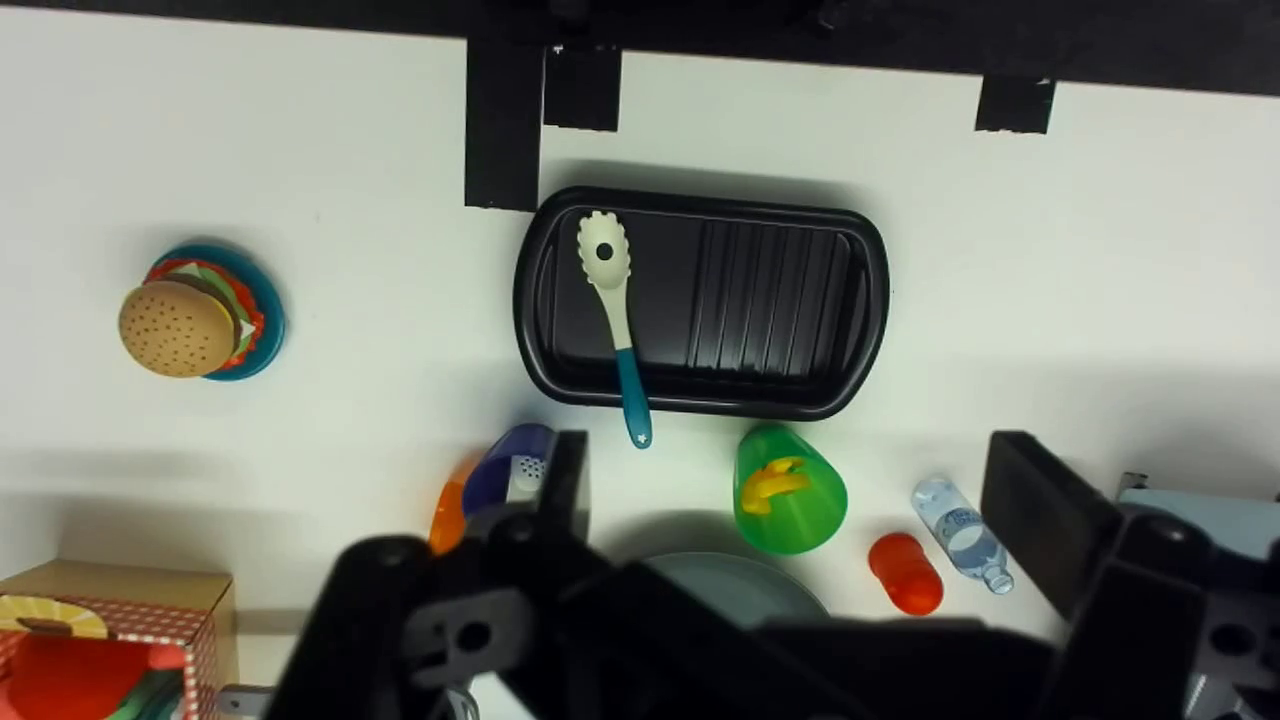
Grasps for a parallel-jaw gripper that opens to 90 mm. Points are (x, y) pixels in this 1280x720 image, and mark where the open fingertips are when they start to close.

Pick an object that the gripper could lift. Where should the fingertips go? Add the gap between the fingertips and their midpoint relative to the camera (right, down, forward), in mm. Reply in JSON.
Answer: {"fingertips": [[692, 415], [693, 369]], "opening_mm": 36, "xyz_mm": [37, 23, 547]}

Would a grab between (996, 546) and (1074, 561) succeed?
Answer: No

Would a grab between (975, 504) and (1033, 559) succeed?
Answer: No

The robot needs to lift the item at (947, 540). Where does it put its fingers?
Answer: [[940, 571], [995, 535]]

